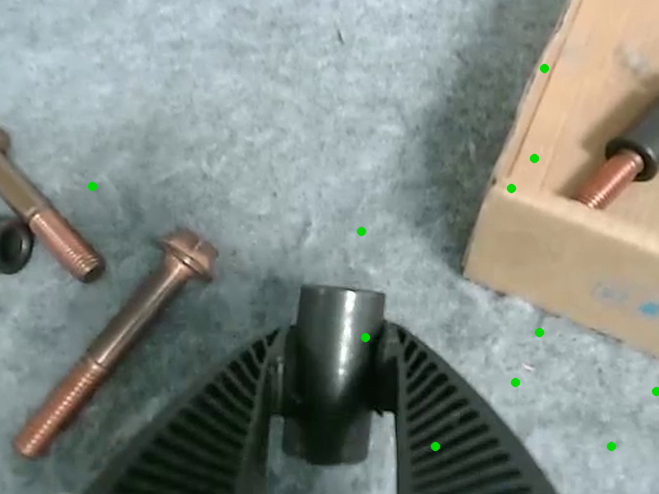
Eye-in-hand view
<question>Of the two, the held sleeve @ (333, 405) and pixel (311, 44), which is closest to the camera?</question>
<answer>For the held sleeve @ (333, 405) versus pixel (311, 44), closer to the camera is the held sleeve @ (333, 405).</answer>
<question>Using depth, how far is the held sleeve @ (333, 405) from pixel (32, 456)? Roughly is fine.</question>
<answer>From the held sleeve @ (333, 405) to pixel (32, 456) it is 9 centimeters.</answer>
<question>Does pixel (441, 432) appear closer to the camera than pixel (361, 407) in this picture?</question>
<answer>Yes</answer>
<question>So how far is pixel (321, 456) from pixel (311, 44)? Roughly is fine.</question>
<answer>A string stretched from pixel (321, 456) to pixel (311, 44) would measure 16 centimeters.</answer>
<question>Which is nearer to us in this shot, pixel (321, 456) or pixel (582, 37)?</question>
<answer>Between pixel (582, 37) and pixel (321, 456), the nearer to the camera turns out to be pixel (321, 456).</answer>
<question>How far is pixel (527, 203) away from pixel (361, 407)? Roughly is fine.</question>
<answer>As the crow flies, pixel (527, 203) to pixel (361, 407) is 6 centimeters.</answer>
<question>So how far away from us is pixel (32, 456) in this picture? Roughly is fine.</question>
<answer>The picture puts pixel (32, 456) at a depth of 16 centimeters.</answer>
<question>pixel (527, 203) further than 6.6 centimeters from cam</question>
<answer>Yes</answer>
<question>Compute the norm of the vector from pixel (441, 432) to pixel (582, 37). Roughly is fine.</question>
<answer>The real-world distance between pixel (441, 432) and pixel (582, 37) is approximately 17 centimeters.</answer>
